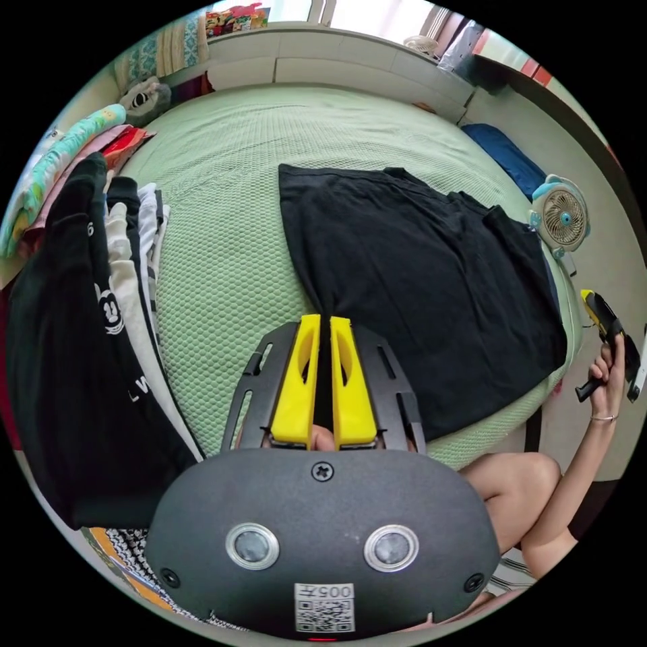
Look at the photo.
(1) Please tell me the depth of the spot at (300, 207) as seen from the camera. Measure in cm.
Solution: 20.9 centimeters
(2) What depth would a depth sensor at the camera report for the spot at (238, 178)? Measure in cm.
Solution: 21.3 centimeters
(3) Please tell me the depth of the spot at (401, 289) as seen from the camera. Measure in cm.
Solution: 21.5 centimeters
